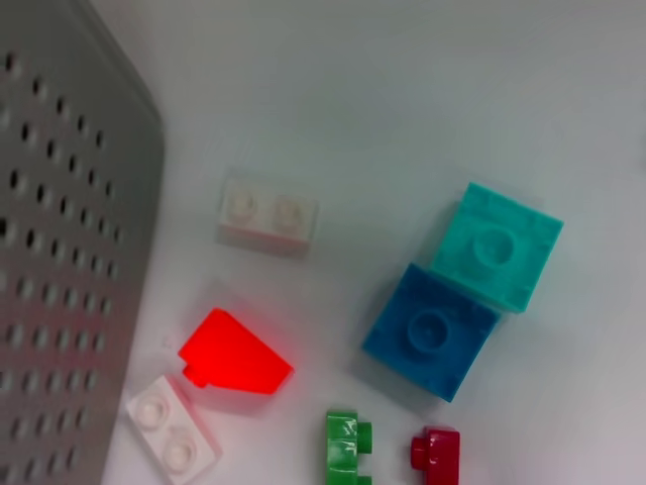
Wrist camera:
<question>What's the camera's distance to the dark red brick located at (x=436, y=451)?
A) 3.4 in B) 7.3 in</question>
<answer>B</answer>
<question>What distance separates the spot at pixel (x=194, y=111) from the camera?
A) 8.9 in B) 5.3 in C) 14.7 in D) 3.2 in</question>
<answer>A</answer>
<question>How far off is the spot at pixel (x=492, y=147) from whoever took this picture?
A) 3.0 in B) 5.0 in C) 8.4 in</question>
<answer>C</answer>
